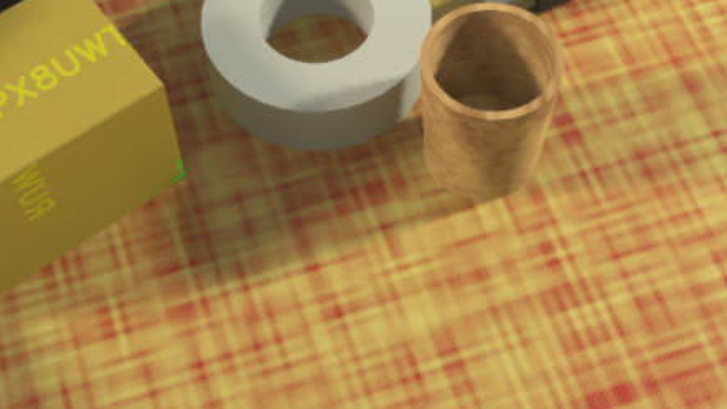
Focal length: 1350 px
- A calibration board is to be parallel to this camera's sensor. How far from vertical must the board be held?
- Around 60 degrees.
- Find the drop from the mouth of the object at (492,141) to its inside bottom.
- Around 3 cm.
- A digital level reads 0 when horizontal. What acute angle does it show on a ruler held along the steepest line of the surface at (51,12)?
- Around 0 degrees.
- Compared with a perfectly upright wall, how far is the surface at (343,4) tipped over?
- Around 0 degrees.
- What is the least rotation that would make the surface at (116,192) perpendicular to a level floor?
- Around 0 degrees.
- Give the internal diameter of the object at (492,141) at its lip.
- Around 3 cm.
